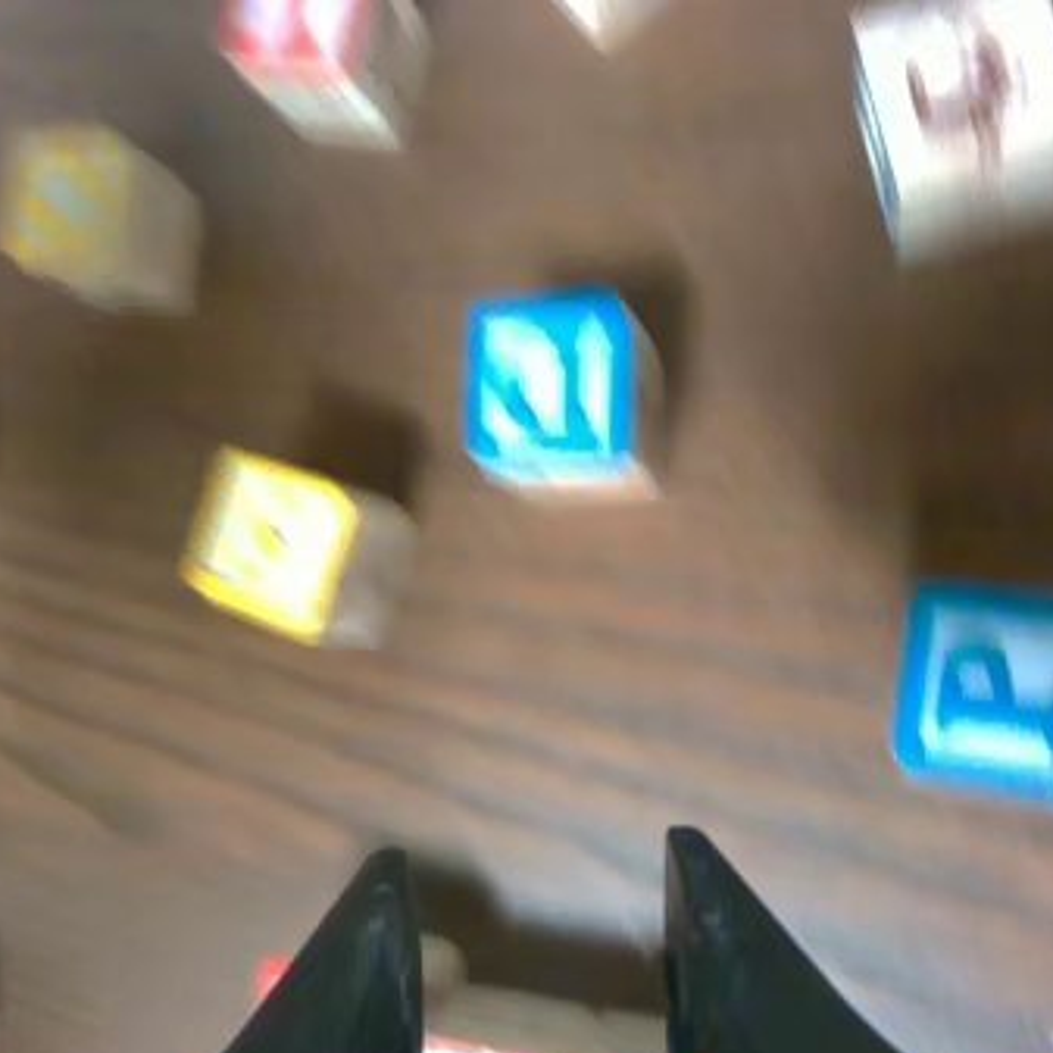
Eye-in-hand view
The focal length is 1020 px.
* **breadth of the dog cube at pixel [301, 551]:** 31 millimeters.
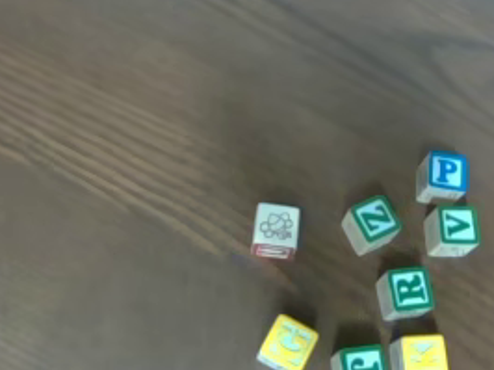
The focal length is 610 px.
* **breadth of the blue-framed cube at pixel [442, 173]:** 39 millimeters.
